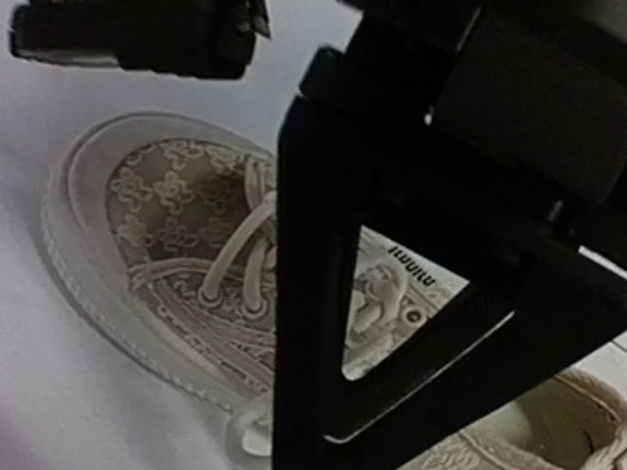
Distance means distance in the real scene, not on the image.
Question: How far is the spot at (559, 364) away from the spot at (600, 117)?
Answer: 4.5 centimeters

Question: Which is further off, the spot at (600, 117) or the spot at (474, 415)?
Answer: the spot at (474, 415)

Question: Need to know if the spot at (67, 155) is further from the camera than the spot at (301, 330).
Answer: yes

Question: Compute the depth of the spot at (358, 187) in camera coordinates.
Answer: 10.3 centimeters

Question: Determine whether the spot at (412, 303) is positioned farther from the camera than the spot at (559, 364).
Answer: yes

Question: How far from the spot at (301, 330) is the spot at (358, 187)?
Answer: 3.1 centimeters

